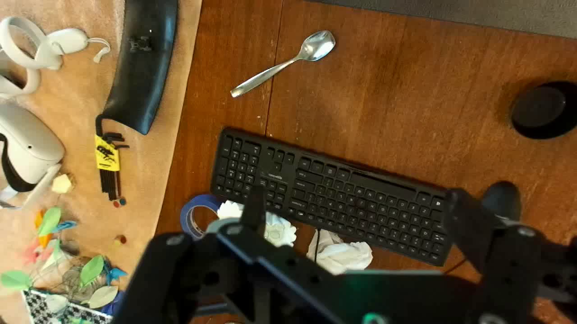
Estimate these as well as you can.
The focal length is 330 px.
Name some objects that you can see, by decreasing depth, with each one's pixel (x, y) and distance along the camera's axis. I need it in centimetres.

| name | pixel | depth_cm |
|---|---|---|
| green artificial leaf | [15, 280] | 82.8 |
| green artificial leaf | [55, 303] | 81.2 |
| green artificial leaf | [104, 295] | 78.6 |
| green artificial leaf | [94, 267] | 77.0 |
| green artificial leaf | [51, 218] | 75.5 |
| blue tape roll | [189, 226] | 68.7 |
| white VR headset | [32, 154] | 65.3 |
| white crumpled tissue | [337, 257] | 62.9 |
| white VR headset | [50, 47] | 62.2 |
| black curved plastic panel | [135, 96] | 60.0 |
| black keyboard | [394, 213] | 57.5 |
| metal spoon | [317, 46] | 52.5 |
| black computer mouse | [502, 198] | 52.5 |
| black computer mouse | [549, 110] | 48.2 |

